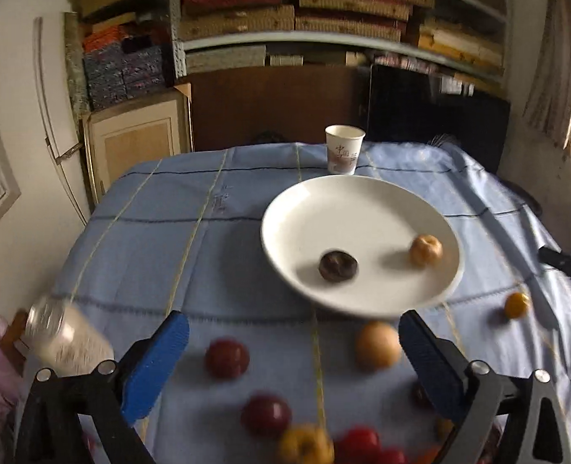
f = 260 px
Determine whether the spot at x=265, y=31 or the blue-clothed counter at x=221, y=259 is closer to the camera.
The closer one is the blue-clothed counter at x=221, y=259.
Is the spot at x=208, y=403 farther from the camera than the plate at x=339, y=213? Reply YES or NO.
NO.
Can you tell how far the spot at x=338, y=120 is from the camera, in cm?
That's 120.4 centimeters.
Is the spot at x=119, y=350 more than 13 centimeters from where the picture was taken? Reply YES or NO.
YES.
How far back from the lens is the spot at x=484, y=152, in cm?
116.2 centimeters or so.
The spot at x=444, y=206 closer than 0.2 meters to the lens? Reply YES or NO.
NO.
